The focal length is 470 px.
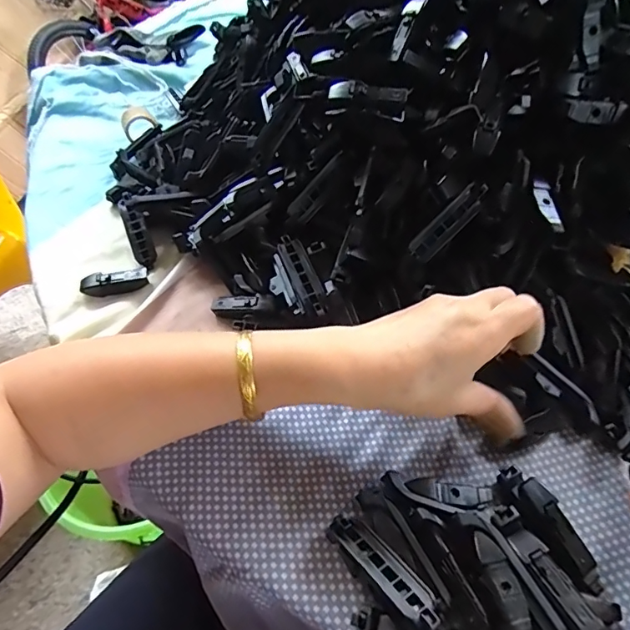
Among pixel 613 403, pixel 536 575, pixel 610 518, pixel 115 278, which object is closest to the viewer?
pixel 536 575

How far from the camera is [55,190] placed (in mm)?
467

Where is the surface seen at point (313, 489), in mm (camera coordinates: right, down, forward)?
(-1, 107, 291)

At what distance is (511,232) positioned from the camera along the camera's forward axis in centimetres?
32.0

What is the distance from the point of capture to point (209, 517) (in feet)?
0.920

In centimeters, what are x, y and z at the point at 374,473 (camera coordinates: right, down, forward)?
(3.7, 9.9, 29.7)

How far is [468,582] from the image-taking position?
24.2 centimetres

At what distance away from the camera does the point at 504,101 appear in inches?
12.90

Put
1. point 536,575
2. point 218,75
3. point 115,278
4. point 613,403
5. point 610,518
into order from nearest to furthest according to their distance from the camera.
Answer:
point 536,575, point 610,518, point 613,403, point 115,278, point 218,75

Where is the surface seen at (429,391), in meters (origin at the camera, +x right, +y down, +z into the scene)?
(0.062, 0.042, 0.256)

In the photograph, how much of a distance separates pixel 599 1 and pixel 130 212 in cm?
37.1

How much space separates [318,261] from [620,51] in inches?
9.88

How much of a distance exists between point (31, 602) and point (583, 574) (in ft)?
3.533

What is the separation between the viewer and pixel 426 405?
10.30 inches

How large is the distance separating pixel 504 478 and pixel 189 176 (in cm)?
33.4

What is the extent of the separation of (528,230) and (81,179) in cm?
42.0

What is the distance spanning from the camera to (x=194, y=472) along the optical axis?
0.967 feet

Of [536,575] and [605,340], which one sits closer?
[536,575]

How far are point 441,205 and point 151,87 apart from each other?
0.451 m

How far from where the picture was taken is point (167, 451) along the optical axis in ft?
0.993

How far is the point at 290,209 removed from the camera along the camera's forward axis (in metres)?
0.358

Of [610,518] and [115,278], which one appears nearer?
[610,518]

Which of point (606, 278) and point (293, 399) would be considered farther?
point (606, 278)
